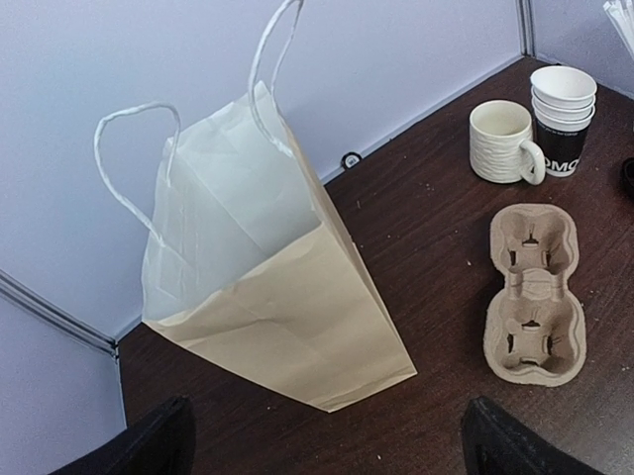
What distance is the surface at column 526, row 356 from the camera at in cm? 29.6 centimeters
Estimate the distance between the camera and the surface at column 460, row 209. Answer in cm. 44.1 centimeters
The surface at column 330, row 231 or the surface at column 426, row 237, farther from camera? the surface at column 426, row 237
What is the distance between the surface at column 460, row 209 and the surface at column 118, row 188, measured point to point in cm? 51.6 centimeters
